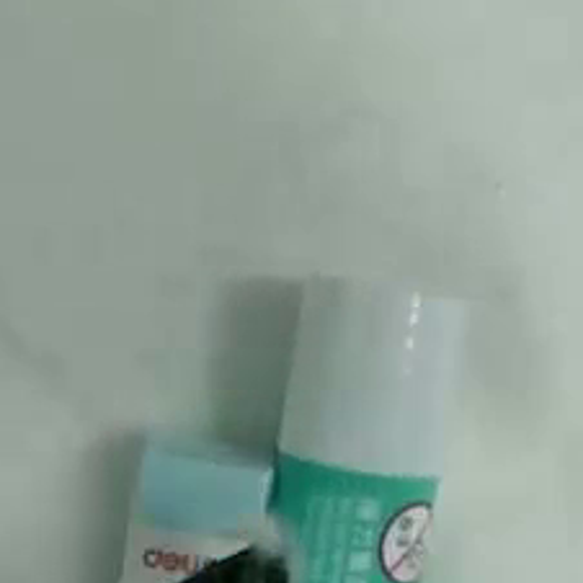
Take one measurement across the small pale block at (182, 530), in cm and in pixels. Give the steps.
Actual size ~ 1.5 cm
Opposite edges: (128, 522), (253, 542)
Apparent size = sqrt((253 - 128)**2 + (542 - 522)**2) = 127 px
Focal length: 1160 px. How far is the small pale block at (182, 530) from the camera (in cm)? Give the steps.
Distance = focal length * actual size / apparent size = 1160 * 1.5 / 127 = 13.7 cm
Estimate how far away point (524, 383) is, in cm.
15.5
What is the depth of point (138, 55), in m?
0.150
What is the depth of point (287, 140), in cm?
15.2
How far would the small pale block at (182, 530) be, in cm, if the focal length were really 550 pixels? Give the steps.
Distance = focal length * actual size / apparent size = 550 * 1.5 / 127 = 6.5 cm
